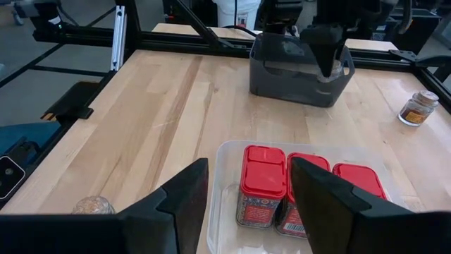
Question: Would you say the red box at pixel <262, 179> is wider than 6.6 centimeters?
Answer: No.

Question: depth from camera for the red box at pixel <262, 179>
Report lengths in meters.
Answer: Close to 0.237 meters.

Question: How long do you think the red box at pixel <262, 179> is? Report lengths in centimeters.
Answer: 9.7 centimeters.

